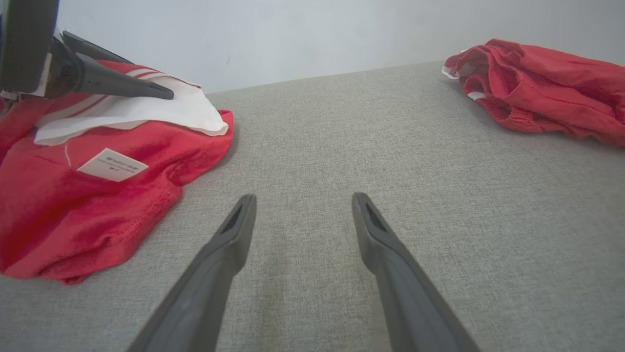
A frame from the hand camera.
- Depth reading at the spot at (555, 204)?
A: 13.8 cm B: 1.9 cm C: 7.1 cm D: 3.7 cm
- A
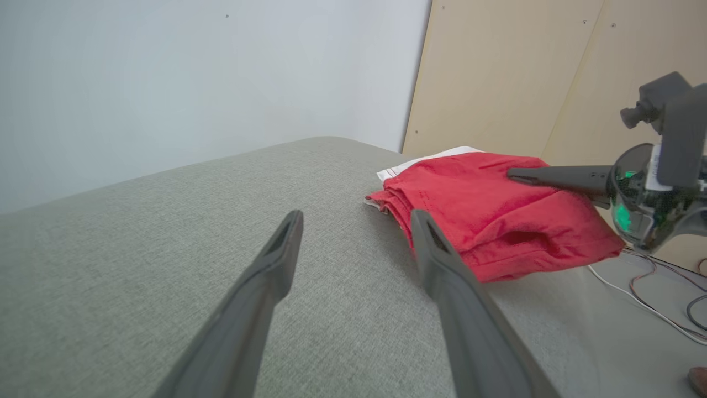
- Depth reading at the spot at (538, 346)?
A: 16.3 cm B: 135.1 cm C: 66.8 cm D: 33.0 cm
- A
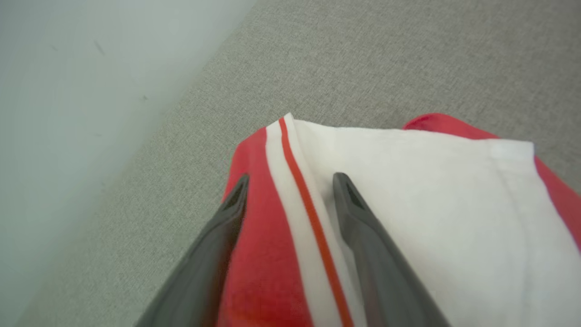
- Depth reading at the spot at (78, 217)?
A: 75.2 cm B: 38.6 cm
- B
